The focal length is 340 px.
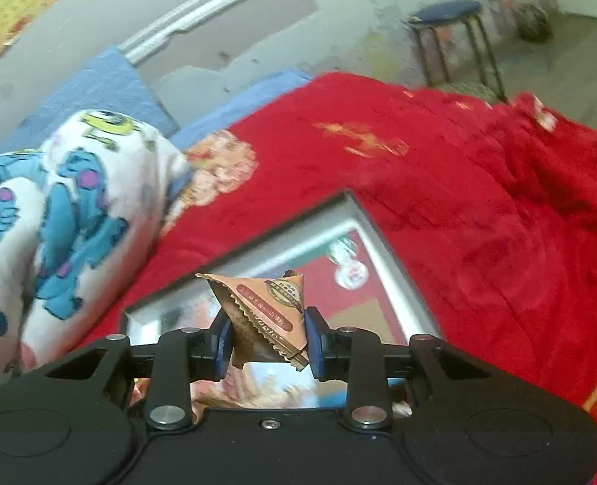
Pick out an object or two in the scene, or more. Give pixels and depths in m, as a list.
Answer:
- brown snack packet (267, 314): 0.126 m

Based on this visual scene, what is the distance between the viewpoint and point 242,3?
39.49 inches

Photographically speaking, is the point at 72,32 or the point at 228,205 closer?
the point at 228,205

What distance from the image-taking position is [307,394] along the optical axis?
0.261 m

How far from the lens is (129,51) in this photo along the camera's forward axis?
94.0 centimetres

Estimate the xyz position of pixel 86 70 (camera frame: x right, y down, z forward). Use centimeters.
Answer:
(-71.6, -59.1, 90.2)

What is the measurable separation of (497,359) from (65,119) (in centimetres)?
130.8

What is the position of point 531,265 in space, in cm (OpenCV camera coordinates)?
(19.2, 2.1, 23.4)

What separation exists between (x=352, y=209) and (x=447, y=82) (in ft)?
4.431

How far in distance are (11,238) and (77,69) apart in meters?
0.828

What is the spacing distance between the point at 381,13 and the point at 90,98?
1.207 metres

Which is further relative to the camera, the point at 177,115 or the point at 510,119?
the point at 177,115

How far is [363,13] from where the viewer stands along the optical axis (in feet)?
3.841

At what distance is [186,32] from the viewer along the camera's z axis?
3.240 ft

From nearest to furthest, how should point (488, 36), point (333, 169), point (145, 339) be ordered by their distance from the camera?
point (145, 339)
point (333, 169)
point (488, 36)

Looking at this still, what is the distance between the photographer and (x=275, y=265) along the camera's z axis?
1.241 ft

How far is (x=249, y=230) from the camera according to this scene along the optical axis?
1.496ft

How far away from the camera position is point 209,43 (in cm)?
103.6
